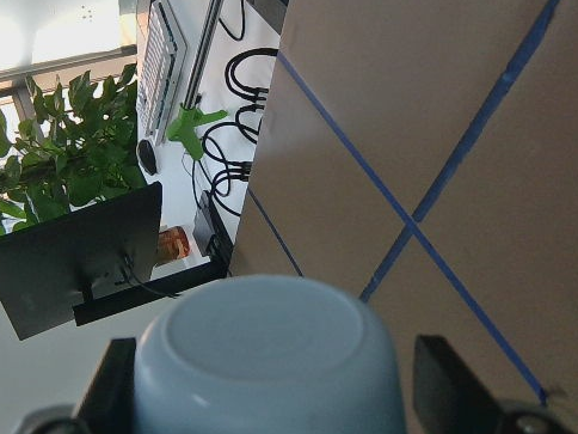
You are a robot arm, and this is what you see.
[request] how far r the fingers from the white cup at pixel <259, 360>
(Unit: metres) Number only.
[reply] 0.039
